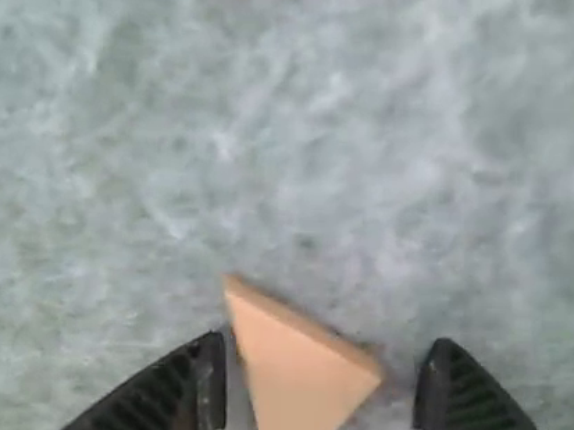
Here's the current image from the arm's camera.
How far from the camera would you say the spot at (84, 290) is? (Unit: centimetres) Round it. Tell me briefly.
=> From where the picture was taken, the spot at (84, 290) is about 12 centimetres away.
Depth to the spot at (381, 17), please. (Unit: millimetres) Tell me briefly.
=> The spot at (381, 17) sits 99 millimetres from the camera.
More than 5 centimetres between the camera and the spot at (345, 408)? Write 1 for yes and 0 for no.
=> 1
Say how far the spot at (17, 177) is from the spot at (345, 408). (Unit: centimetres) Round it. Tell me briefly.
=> Measured in 3D, the distance from the spot at (17, 177) to the spot at (345, 408) is 7 centimetres.
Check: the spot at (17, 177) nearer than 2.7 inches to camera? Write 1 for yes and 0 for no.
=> 0
